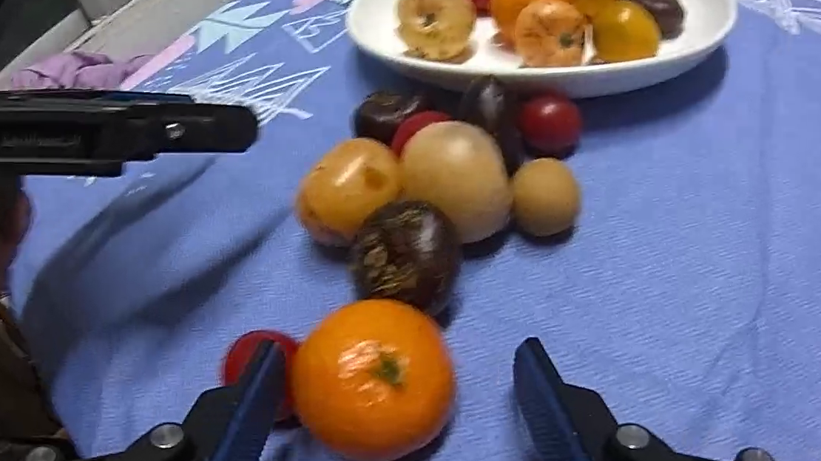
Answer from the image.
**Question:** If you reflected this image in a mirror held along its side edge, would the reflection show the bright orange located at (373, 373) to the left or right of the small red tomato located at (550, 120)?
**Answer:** Right

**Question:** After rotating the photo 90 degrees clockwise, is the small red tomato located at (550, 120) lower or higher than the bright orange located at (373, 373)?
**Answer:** Lower

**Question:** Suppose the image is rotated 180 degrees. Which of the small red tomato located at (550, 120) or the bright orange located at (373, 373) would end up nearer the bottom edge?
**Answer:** The small red tomato

